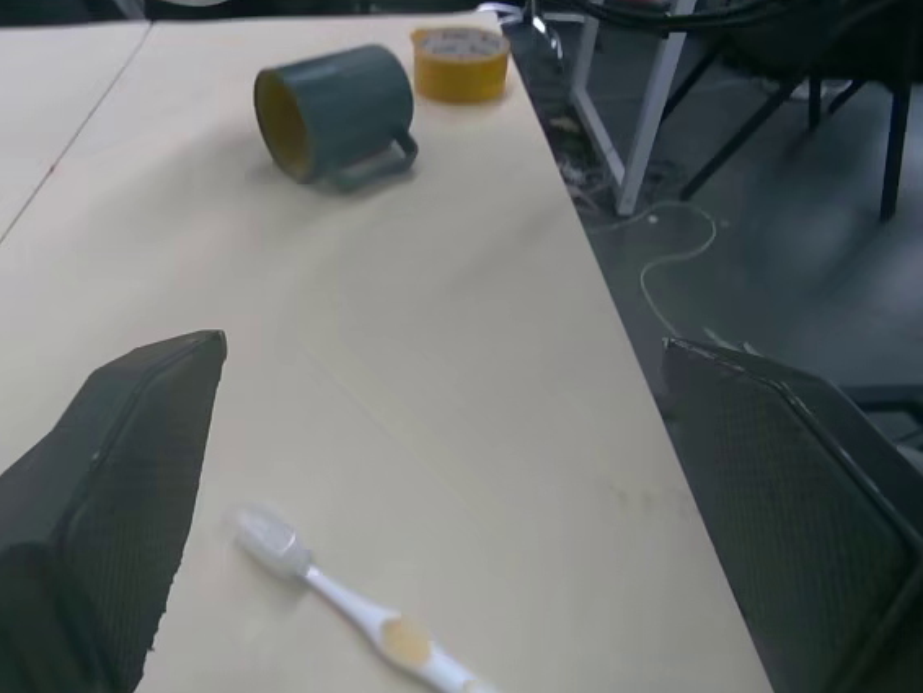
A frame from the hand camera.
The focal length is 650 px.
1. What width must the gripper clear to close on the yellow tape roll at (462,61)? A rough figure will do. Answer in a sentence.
To grasp the yellow tape roll at (462,61), the gripper must open about 8 centimetres.
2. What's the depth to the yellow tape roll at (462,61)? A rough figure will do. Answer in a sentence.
In camera coordinates, the yellow tape roll at (462,61) has a depth of 57 centimetres.
